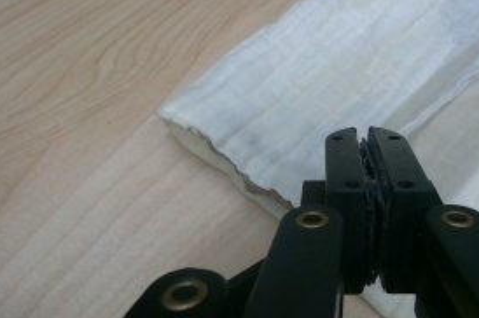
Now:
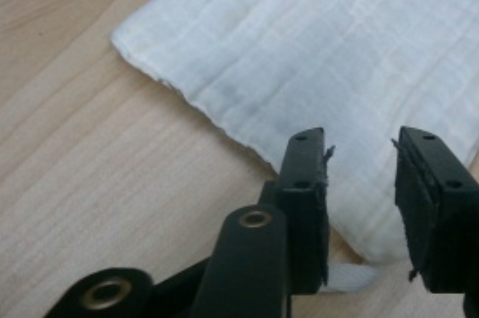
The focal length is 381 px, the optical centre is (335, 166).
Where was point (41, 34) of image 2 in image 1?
[109, 121]
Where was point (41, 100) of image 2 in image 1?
[107, 186]
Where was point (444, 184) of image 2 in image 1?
on the gripper
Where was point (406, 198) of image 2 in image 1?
on the gripper
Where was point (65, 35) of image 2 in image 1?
[130, 123]
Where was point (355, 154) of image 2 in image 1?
hidden
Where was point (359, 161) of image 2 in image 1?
hidden
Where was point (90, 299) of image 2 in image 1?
on the gripper
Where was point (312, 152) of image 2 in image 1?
on the gripper
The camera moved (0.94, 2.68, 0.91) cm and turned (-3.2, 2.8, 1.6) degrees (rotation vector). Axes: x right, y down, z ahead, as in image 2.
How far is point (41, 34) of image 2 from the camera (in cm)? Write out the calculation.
Same point in image 1: (109, 121)
Lens distortion: small
With the camera's turn undone = (109, 121) rotated by (3.2, -2.8, -1.6) degrees = (80, 104)
Disparity in y = 104 − 34 = 70 px
Pixels from centre = 104 − 166 = -62 px
Depth = (focal length × move down − pixels from centre × move ahead) / disparity = (381 × 2.68 − (-62) × 0.91) / 70 = (1021.08 − (-56.42)) / 70 = 1077.5 / 70 = 15.4 cm
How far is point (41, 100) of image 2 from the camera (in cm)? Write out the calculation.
Same point in image 1: (107, 186)
Lens distortion: small
With the camera's turn undone = (107, 186) rotated by (3.2, -2.8, -1.6) degrees = (82, 172)
Disparity in y = 172 − 100 = 72 px
Pixels from centre = 172 − 166 = 6 px
Depth = (focal length × move down − pixels from centre × move ahead) / disparity = (381 × 2.68 − 6 × 0.91) / 72 = (1021.08 − 5.46) / 72 = 1015.62 / 72 = 14.1 cm
